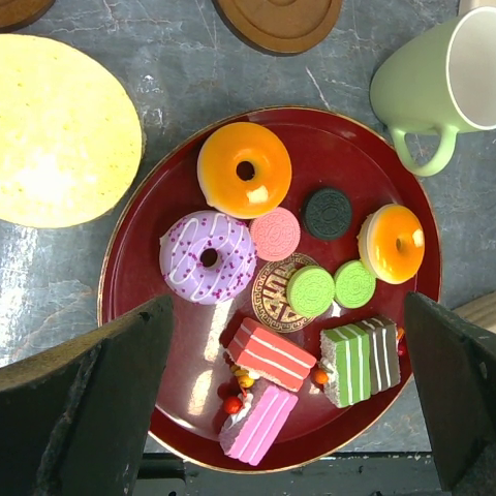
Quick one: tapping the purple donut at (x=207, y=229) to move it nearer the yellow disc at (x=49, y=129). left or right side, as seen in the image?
Right.
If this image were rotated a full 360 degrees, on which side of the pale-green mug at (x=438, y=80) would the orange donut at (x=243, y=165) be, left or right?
Left.
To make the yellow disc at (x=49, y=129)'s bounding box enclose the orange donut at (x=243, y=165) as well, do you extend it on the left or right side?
Right.
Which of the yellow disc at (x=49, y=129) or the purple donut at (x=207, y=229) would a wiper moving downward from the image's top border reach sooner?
The yellow disc.
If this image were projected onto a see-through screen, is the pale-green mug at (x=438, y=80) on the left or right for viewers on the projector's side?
Right.
